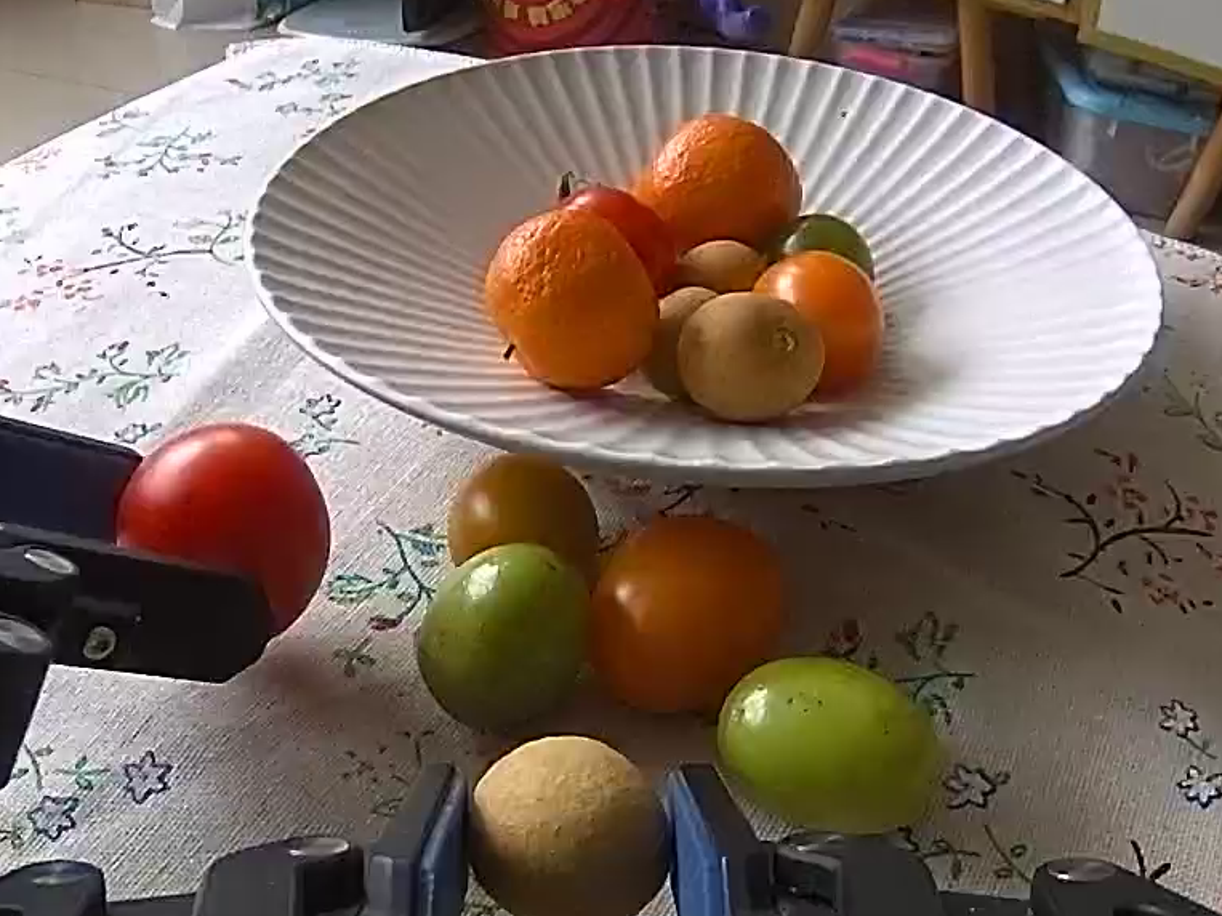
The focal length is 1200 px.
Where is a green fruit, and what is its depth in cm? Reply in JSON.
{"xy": [828, 743], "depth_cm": 16.8}
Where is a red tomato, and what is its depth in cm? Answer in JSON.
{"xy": [225, 519], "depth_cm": 18.0}
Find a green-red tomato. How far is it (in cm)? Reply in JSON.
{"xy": [505, 631], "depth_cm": 18.6}
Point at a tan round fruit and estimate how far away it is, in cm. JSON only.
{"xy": [569, 835], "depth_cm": 12.2}
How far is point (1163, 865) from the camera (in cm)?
17.3
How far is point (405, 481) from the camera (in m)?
0.248
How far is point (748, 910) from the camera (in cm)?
9.3
